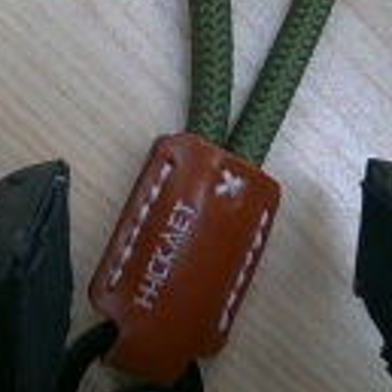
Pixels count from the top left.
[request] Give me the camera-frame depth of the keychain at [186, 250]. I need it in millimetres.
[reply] 107
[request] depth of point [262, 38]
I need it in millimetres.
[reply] 123
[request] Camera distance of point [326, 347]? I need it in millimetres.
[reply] 121
